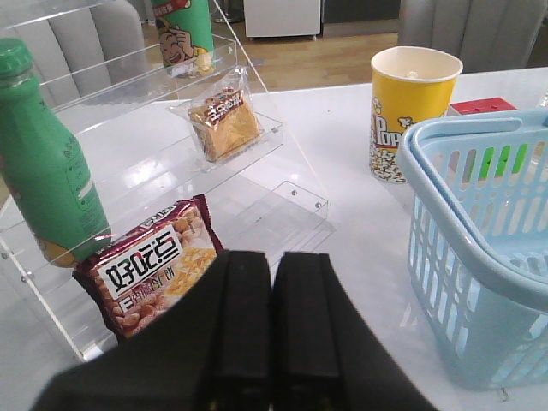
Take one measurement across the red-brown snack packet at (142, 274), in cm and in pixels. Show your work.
Physical size ≈ 13.2 cm
Endpoints: (97, 305), (211, 229)
Size in pixels = √((211 − 97)² + (305 − 229)²) = 137 px
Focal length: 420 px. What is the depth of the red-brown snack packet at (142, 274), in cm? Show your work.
Distance = focal length × physical size / size in pixels = 420 × 13.2 / 137 = 40.5 cm
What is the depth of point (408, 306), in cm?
48.1
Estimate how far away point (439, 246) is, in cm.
39.7
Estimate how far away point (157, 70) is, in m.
0.481
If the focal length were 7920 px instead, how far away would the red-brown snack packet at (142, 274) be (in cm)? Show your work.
Distance = focal length × physical size / size in pixels = 7920 × 13.2 / 137 = 763.1 cm
